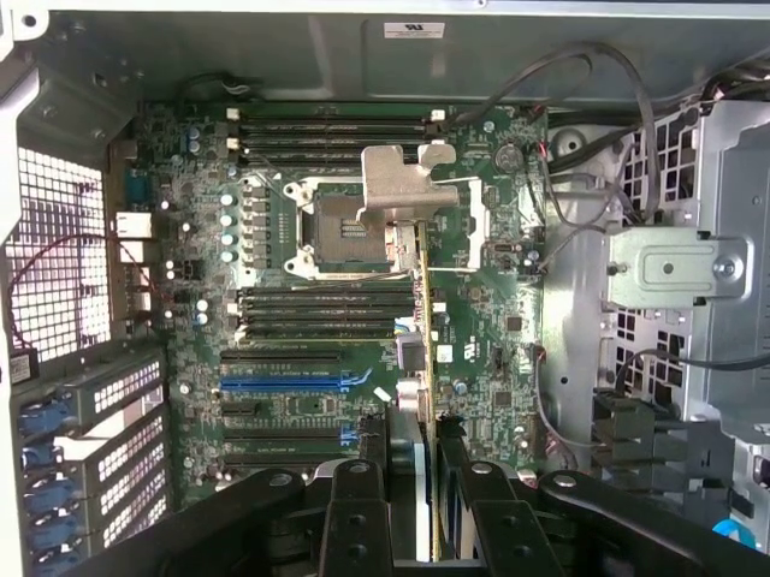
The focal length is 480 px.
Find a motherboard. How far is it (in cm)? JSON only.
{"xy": [319, 309], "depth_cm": 35.2}
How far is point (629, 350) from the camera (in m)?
0.354
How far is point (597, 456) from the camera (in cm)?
31.3
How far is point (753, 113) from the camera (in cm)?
27.5
